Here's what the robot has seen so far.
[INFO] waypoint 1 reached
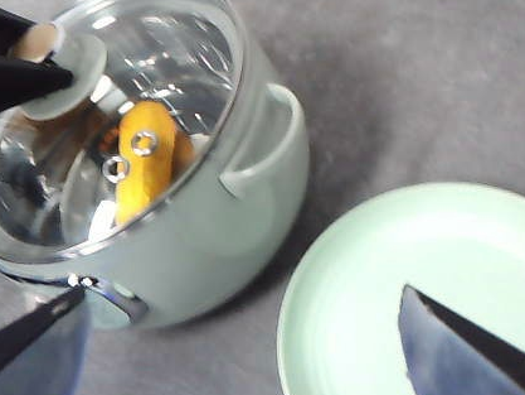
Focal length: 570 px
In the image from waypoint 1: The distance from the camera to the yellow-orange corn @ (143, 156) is 16.6 inches.
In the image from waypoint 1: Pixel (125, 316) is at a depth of 15.1 inches.
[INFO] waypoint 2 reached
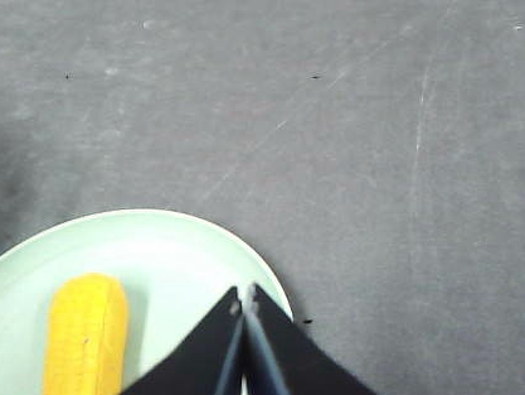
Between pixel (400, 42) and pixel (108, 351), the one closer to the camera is pixel (108, 351).
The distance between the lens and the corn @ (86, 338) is 11.3 inches.
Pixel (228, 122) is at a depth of 18.4 inches.
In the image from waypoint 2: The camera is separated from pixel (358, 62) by 20.5 inches.
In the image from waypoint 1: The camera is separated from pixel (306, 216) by 17.9 inches.
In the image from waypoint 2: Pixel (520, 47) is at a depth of 20.6 inches.
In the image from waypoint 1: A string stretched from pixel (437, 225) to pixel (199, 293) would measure 6.7 inches.
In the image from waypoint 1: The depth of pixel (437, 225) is 15.6 inches.
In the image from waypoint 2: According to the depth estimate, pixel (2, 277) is 13.5 inches from the camera.
